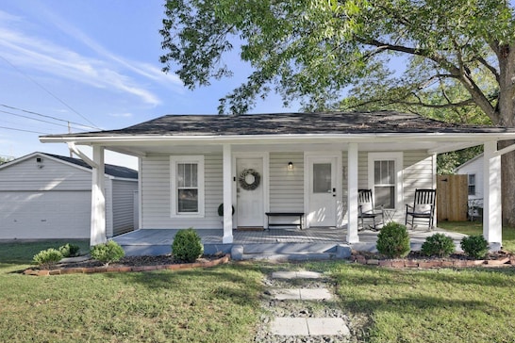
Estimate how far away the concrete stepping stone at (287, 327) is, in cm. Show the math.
Opposite edges: (270, 326), (307, 326)
Actual size ~ 38.9 cm
Size in pixels = 307 - 270 = 37 px
Focal length ~ 300 px
Depth = focal length * actual size / size in pixels = 300 * 38.9 / 37 = 315.4 cm
